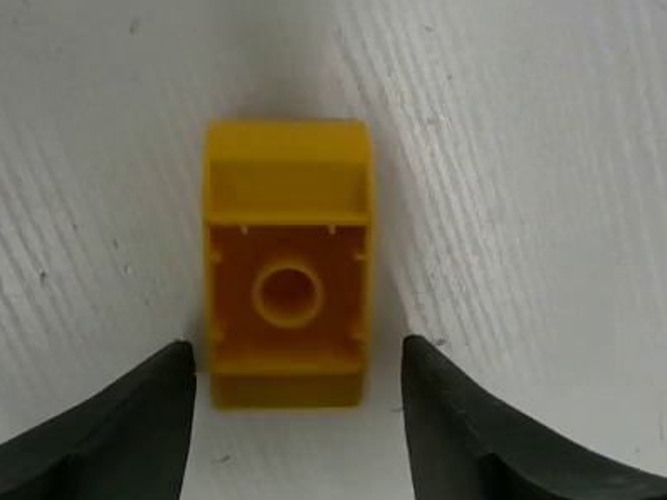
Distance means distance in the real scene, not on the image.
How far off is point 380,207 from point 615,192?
0.176 ft

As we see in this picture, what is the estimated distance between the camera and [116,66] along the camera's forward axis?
5.29 inches

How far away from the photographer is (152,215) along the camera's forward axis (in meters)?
0.143

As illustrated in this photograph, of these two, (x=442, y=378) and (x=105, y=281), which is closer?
(x=442, y=378)

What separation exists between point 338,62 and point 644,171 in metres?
0.073

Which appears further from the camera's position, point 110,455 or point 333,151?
point 333,151

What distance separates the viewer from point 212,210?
12.1 centimetres

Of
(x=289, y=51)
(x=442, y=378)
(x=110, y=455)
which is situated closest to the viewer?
(x=110, y=455)

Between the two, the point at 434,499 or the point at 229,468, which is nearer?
the point at 434,499

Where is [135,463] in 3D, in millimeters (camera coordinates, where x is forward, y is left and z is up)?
(97, 29, -32)

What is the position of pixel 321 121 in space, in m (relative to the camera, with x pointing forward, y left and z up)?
(0.137, 0.002, 0.026)

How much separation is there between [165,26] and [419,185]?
0.204 feet

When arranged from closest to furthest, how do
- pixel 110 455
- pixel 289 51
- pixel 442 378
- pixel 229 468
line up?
1. pixel 110 455
2. pixel 442 378
3. pixel 289 51
4. pixel 229 468

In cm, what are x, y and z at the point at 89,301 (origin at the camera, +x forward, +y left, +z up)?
(14.7, 5.5, -1.2)

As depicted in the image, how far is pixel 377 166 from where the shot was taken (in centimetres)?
14.4

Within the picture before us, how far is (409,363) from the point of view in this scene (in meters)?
0.129

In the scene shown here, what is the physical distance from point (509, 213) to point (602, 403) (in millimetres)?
56

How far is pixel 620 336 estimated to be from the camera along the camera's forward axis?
0.528 feet

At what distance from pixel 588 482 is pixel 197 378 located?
0.103 meters

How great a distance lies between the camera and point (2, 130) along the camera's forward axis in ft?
0.445

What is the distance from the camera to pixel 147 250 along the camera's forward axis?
0.477 feet

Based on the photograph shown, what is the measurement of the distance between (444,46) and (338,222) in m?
0.046

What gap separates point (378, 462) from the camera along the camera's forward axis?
0.541ft
